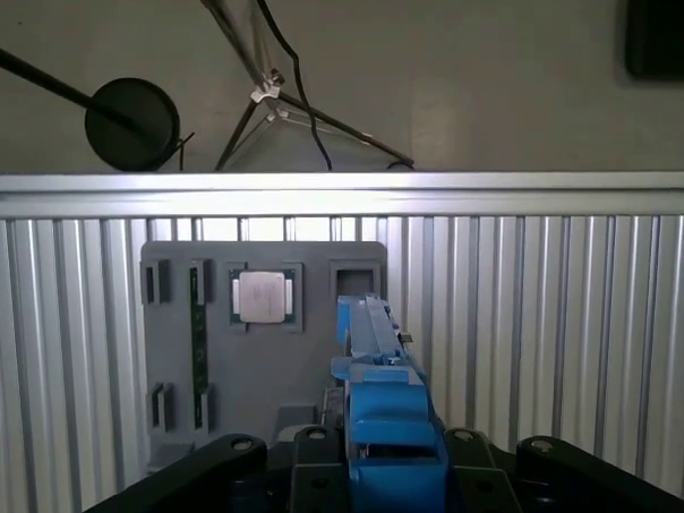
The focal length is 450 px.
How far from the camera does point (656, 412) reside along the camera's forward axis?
40.0cm

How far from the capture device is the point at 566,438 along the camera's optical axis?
39.7cm

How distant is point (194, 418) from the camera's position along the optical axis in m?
0.362

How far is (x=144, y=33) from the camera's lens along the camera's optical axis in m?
1.141

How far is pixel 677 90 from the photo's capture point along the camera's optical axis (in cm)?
120.0

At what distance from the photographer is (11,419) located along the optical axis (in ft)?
1.236

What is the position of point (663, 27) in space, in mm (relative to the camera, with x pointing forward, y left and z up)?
(1147, -811, 578)

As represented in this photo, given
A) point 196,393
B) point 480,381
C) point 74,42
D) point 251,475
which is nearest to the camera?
point 251,475

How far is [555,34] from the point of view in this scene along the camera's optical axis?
1191mm

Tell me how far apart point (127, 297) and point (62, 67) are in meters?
1.062

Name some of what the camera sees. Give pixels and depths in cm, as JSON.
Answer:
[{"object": "square processor chip", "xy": [261, 297], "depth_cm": 36.4}]

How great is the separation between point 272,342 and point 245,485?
277 mm

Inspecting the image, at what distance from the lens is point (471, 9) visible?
3.883ft

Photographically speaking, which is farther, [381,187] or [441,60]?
[441,60]

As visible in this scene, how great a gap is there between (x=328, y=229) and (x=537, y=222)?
0.593 feet

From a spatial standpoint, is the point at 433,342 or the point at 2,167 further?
the point at 2,167

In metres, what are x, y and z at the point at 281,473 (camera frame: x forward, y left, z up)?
(0.105, 0.014, -0.052)

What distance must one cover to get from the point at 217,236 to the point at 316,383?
0.493ft
